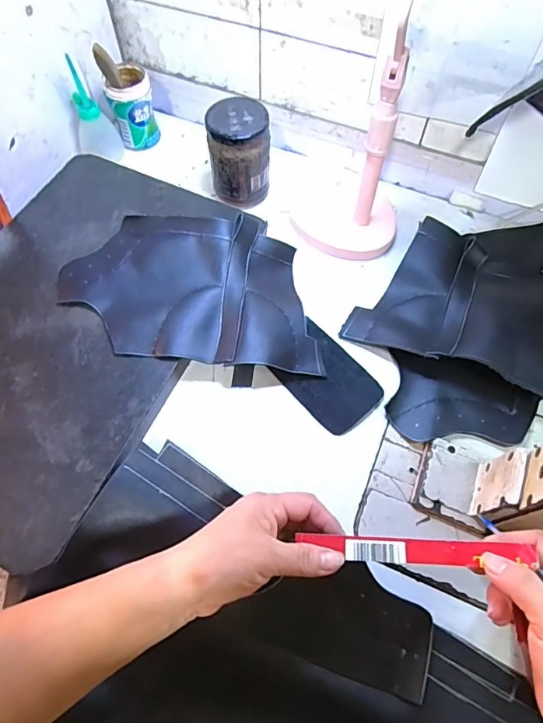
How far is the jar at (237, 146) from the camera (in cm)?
51.3
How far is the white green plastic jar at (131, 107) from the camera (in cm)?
56.1
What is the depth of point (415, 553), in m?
0.309
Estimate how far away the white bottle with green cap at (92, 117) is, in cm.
54.5
